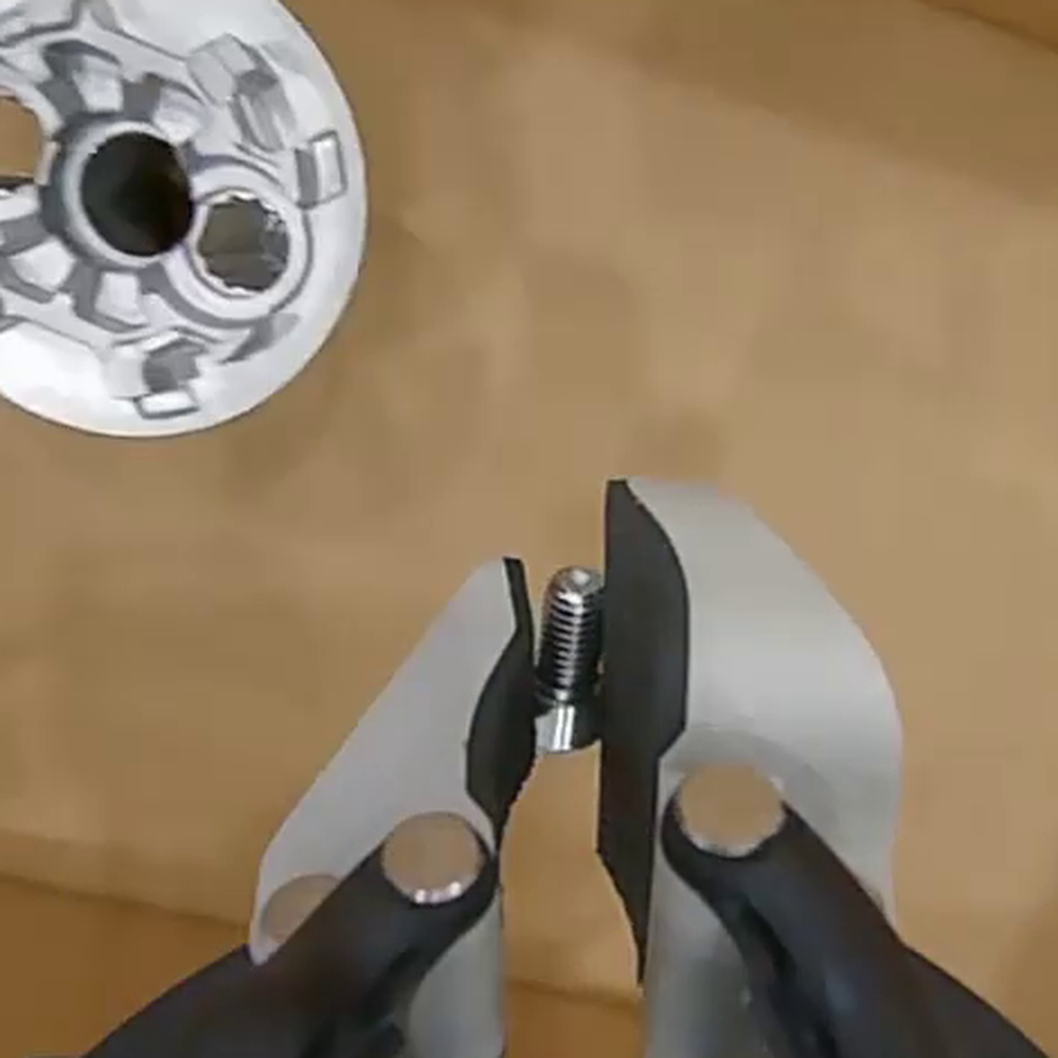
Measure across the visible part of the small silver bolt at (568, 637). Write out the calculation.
Physical size: about 2.1 cm
Opposite edges: (562, 751), (572, 567)
Size in pixels = sqrt((572 - 562)^2 + (751 - 567)^2) = 184 px
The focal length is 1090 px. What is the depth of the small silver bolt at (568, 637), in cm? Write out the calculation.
Distance = focal length * physical size / size in pixels = 1090 * 2.1 / 184 = 12.4 cm
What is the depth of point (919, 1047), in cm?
7.0
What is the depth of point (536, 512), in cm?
19.9
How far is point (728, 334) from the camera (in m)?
0.19
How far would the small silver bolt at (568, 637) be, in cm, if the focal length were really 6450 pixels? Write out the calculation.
Distance = focal length * physical size / size in pixels = 6450 * 2.1 / 184 = 73.6 cm
